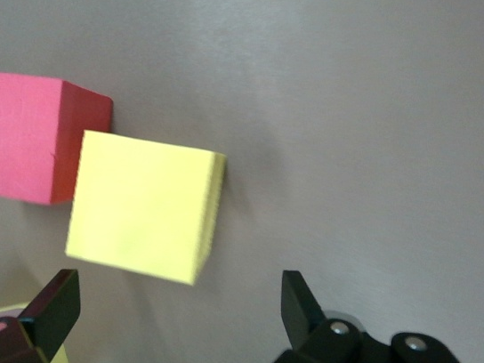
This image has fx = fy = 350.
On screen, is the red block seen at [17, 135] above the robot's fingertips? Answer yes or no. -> Yes.
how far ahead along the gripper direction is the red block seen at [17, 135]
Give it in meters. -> Close to 0.010 m.
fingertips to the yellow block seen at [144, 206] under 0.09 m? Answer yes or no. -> Yes.
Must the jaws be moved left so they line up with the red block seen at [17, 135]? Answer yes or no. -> Yes.
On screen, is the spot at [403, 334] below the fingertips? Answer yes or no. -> Yes.
